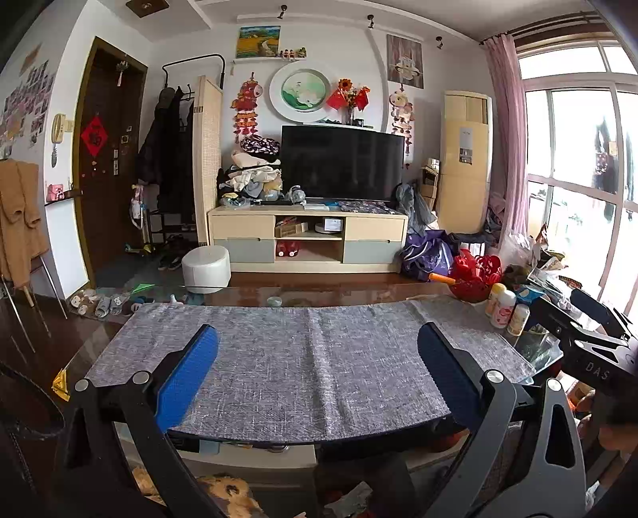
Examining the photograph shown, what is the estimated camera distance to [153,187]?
1828 millimetres

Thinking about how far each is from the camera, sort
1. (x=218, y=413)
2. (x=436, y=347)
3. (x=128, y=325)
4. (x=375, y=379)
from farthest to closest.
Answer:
1. (x=128, y=325)
2. (x=375, y=379)
3. (x=218, y=413)
4. (x=436, y=347)

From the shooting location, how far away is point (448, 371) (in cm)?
8.3

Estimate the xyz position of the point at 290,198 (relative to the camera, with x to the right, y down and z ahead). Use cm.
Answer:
(-24.0, -46.2, 191.2)

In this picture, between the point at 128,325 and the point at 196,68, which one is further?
the point at 196,68

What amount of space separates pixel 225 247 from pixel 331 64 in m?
1.890

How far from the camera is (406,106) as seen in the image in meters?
1.948

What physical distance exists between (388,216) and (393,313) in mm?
1226

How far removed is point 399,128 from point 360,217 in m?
1.084

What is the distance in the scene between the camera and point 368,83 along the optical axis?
186.2 centimetres

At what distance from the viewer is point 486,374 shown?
2.65 inches

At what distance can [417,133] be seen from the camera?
204.4cm

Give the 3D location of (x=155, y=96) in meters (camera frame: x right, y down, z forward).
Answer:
(-1.619, -1.576, 1.620)

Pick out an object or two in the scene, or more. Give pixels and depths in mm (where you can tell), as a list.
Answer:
- glass counter [247, 293]
- bare grey mat [303, 355]: 488 mm

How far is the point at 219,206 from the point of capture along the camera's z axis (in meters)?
1.800

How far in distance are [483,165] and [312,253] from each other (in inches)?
65.02

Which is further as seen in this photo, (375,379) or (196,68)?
(196,68)

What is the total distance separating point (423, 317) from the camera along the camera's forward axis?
616 millimetres
